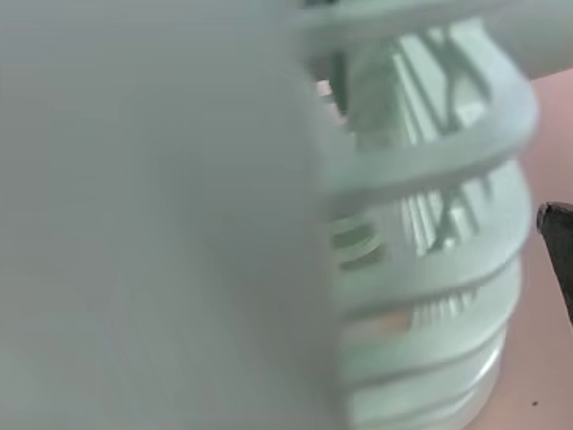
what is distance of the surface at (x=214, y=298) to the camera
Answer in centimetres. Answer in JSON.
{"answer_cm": 6.8}
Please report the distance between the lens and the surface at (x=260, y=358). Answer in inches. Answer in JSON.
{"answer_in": 2.9}
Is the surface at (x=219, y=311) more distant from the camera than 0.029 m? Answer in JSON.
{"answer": true}
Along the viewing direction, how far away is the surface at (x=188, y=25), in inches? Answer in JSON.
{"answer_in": 2.6}
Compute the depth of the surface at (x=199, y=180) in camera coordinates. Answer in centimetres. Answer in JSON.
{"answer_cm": 6.8}
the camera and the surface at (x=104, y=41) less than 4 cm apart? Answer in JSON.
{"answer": false}
